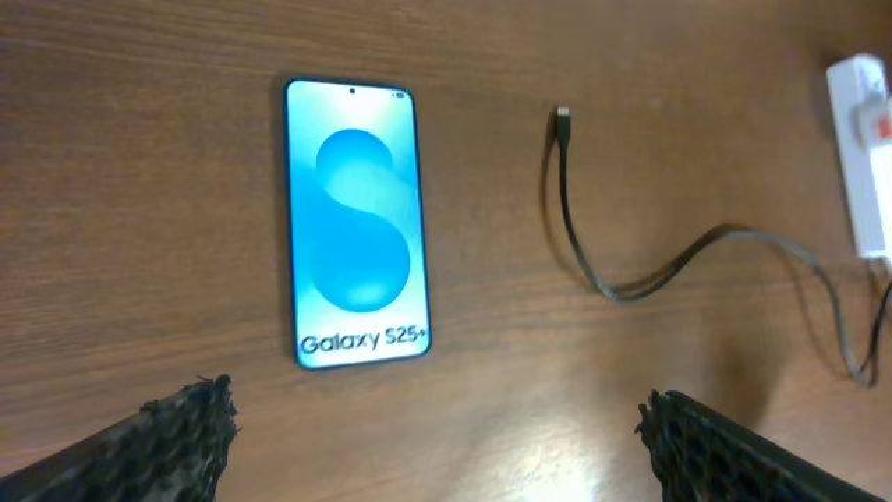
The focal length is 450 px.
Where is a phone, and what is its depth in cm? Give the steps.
Location: (360, 311)
Endpoints: (349, 84), (364, 361)
Apparent size = √((364 − 349)² + (361 − 84)²) = 277 px
Real size ≈ 15.5 cm
Depth = focal length × real size ÷ apparent size = 450 × 15.5 ÷ 277 = 25.2 cm
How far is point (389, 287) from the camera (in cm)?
25.4
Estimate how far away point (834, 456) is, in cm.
41.6
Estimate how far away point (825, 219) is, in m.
0.451
